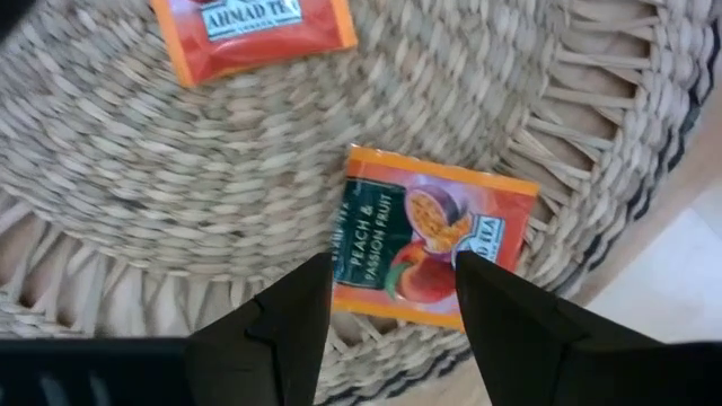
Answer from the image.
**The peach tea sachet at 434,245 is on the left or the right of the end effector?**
right

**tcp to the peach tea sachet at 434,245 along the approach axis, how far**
about 3.4 cm

